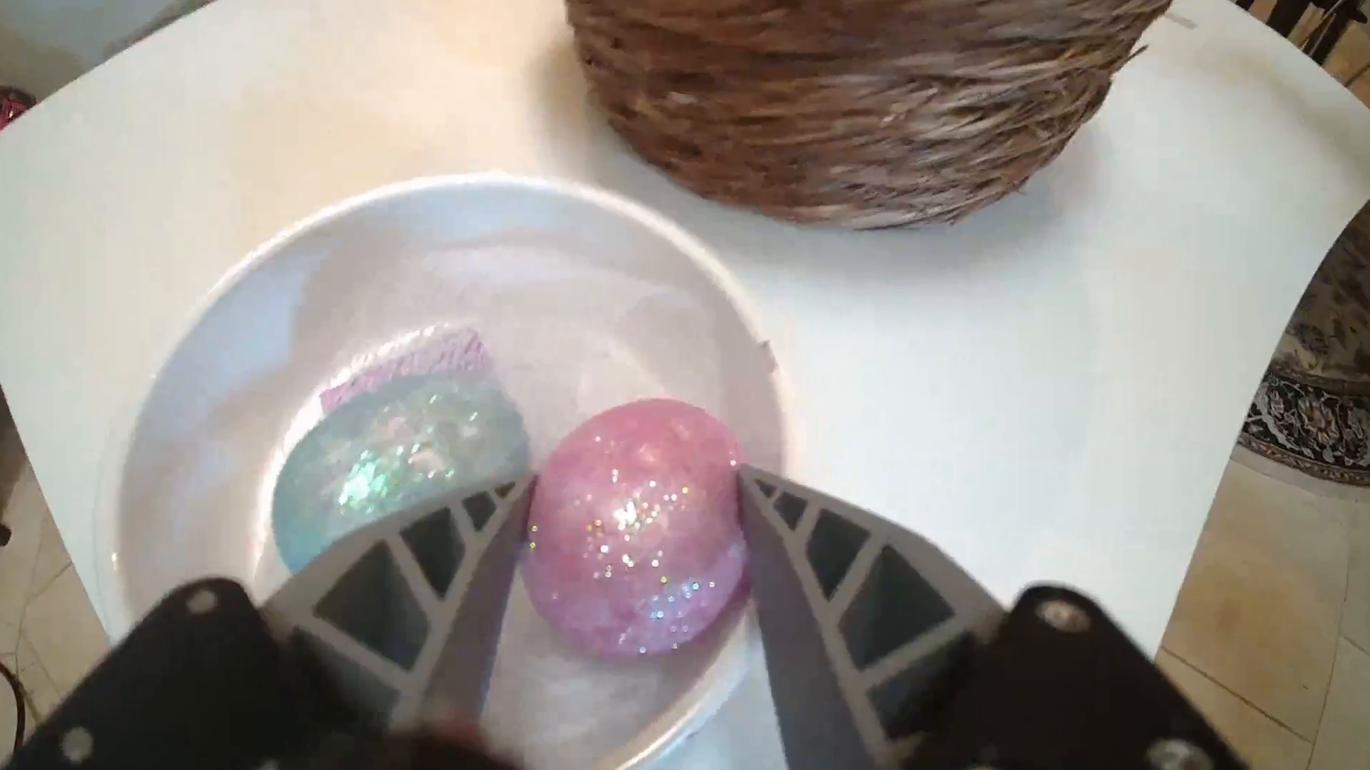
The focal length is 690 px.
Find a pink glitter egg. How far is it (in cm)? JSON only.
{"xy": [634, 558], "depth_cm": 10.6}
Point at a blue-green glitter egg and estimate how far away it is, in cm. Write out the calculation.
Location: (414, 442)
Endpoints: (273, 505), (512, 404)
Span in the image = √((512 − 273)² + (505 − 404)²) = 259 px
Actual span ≈ 4.9 cm
Depth = focal length × actual span / span in the image = 690 × 4.9 / 259 = 13.1 cm
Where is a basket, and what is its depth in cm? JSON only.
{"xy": [835, 22], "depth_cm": 16.2}
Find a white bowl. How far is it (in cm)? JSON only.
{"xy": [596, 305], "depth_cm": 17.7}
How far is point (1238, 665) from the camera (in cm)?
81.9
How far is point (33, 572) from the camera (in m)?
0.834
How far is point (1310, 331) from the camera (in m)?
1.193
